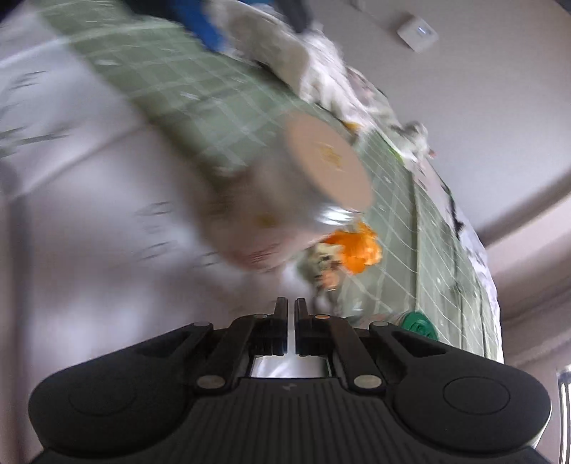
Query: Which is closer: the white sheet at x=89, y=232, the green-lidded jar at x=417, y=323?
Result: the white sheet
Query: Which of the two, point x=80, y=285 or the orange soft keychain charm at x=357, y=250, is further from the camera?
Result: the orange soft keychain charm at x=357, y=250
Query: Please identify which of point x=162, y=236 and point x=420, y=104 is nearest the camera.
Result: point x=162, y=236
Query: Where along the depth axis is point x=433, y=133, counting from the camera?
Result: 112.0 cm
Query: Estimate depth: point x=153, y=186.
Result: 17.0 cm
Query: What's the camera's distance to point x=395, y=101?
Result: 111.4 cm
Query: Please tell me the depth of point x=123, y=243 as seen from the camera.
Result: 13.9 cm
